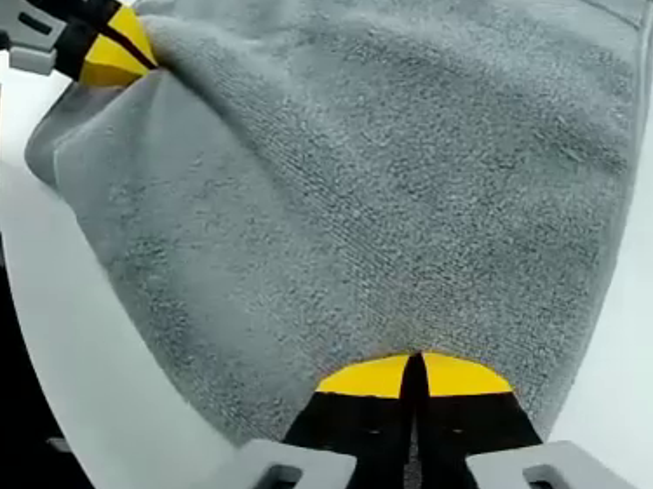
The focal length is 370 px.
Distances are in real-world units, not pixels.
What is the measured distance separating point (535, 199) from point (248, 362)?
12.4 centimetres

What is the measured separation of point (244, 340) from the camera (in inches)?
5.21

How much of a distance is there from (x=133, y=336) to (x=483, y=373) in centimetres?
14.4

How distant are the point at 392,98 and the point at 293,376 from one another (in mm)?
120

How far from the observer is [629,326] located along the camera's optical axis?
0.107 metres

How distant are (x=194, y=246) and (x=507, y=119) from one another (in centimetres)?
14.3

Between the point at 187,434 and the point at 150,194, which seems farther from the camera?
the point at 150,194

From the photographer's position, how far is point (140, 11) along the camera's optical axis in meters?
0.219

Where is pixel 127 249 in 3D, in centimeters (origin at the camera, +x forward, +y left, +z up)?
(15.6, 9.4, -0.6)

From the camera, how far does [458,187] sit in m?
0.132

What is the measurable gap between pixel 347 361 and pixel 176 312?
0.235 feet

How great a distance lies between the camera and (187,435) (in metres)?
0.133

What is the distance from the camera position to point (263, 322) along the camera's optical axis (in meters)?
0.133

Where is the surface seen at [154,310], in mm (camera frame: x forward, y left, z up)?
(144, 75, -30)

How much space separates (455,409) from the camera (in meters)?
0.078

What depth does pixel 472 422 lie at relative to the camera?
7.3cm

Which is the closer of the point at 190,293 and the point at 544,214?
the point at 544,214

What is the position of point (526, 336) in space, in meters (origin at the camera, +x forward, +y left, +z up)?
(0.111, -0.067, -0.034)

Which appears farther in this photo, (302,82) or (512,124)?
(302,82)

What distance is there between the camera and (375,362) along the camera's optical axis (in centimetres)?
10.5

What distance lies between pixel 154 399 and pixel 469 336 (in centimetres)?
13.3
